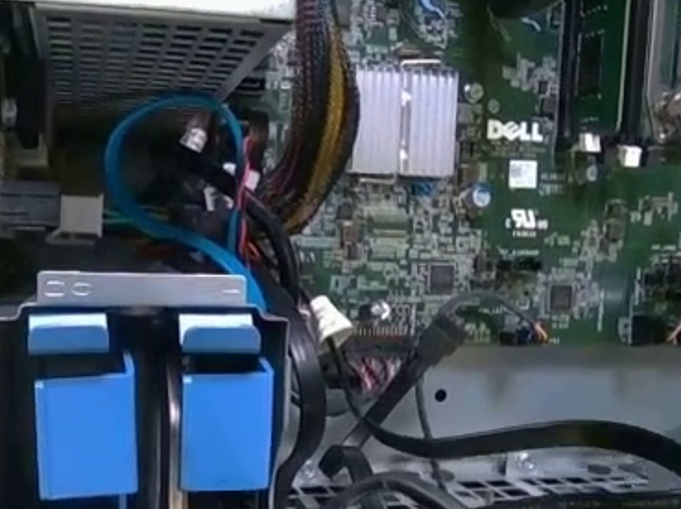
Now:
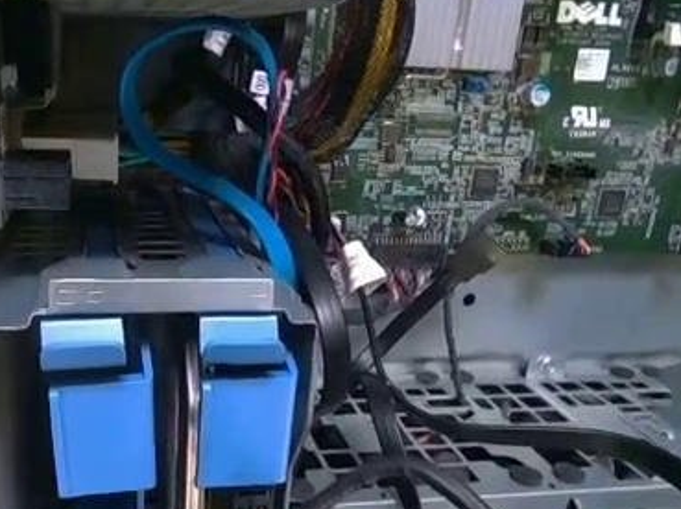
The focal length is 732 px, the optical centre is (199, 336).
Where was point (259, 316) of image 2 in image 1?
[233, 314]
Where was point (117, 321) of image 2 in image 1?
[101, 316]
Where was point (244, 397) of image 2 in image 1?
[224, 392]
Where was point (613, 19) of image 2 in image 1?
[535, 136]
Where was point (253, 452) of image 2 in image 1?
[235, 454]
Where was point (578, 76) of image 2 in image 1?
[513, 184]
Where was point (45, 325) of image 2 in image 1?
[33, 318]
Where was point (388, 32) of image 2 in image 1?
[338, 111]
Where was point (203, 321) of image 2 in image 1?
[182, 319]
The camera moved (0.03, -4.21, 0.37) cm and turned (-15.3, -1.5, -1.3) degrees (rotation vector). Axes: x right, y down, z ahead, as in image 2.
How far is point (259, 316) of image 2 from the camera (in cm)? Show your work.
Match in image 1: (233, 314)
Lens distortion: small
Corrected for the turn = (233, 314) rotated by (15.3, 1.5, 1.3) degrees = (257, 113)
Parallax in y = 113 − 316 = -203 px
Pixels from centre = 113 − 336 = -223 px
Depth = (focal length × move down − pixels from centre × move ahead) / parallax = (732 × (-4.21) − (-223) × 0.37) / (-203) = (-3081.72 − (-82.51)) / (-203) = -2999.21 / (-203) = 14.8 cm
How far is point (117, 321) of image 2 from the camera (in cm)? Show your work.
Match in image 1: (101, 316)
Lens distortion: small
Corrected for the turn = (101, 316) rotated by (15.3, 1.5, 1.3) degrees = (119, 112)
Parallax in y = 112 − 321 = -209 px
Pixels from centre = 112 − 336 = -224 px
Depth = (focal length × move down − pixels from centre × move ahead) / parallax = (732 × (-4.21) − (-224) × 0.37) / (-209) = (-3081.72 − (-82.88)) / (-209) = -2998.84 / (-209) = 14.3 cm
